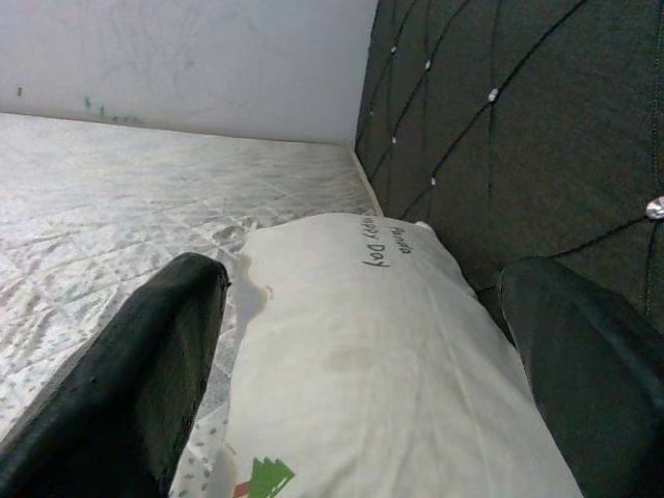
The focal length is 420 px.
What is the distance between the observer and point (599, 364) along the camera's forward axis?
7.0cm

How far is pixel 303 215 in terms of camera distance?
93.9 centimetres

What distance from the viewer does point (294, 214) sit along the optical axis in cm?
93.8

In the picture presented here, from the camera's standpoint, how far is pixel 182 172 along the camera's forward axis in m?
1.050

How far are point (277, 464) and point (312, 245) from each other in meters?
0.284

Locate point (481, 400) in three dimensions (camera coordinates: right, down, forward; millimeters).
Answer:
(122, 128, 347)

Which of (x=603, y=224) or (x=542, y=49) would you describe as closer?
(x=603, y=224)

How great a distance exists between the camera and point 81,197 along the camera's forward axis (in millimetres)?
880

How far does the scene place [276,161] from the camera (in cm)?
118.8

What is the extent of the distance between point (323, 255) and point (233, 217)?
1.394 ft

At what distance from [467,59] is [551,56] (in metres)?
0.200

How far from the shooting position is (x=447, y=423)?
326 millimetres

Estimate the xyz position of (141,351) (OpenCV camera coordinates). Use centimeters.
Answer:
(-2.8, 1.6, 6.2)

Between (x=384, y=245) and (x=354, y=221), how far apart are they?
0.296 ft

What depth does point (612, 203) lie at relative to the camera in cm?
35.1

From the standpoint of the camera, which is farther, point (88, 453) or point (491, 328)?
point (491, 328)

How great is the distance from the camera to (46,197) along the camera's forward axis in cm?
86.2

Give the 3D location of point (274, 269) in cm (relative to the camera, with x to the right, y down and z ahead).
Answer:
(-7.4, 3.1, 54.0)

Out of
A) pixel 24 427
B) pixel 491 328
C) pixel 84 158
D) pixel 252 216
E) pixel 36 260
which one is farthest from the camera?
pixel 84 158

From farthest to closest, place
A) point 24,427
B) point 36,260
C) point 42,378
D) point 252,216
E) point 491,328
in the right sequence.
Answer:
point 252,216
point 36,260
point 42,378
point 491,328
point 24,427

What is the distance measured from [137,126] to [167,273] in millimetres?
1401

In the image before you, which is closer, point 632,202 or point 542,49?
point 632,202

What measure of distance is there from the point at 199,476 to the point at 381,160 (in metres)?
0.795
